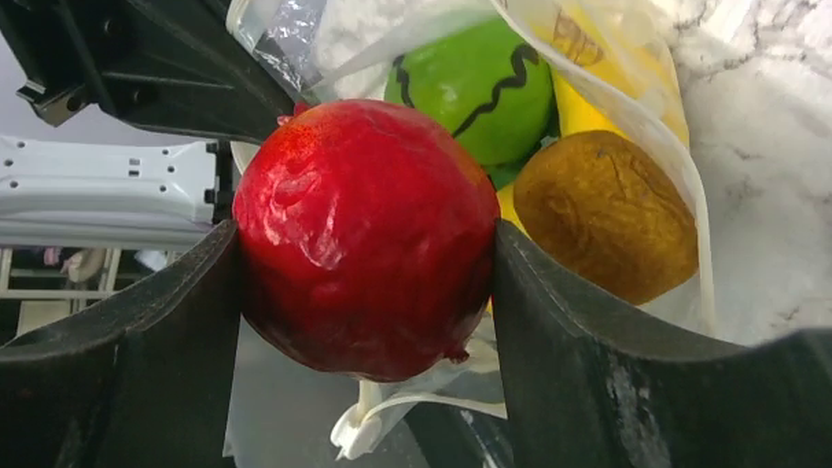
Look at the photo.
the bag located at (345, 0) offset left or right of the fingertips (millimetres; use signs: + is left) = 11
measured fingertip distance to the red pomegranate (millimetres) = 33
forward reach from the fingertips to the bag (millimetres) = 77
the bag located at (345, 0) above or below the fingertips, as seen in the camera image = above
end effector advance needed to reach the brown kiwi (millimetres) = 25
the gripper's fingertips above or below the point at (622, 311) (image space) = above
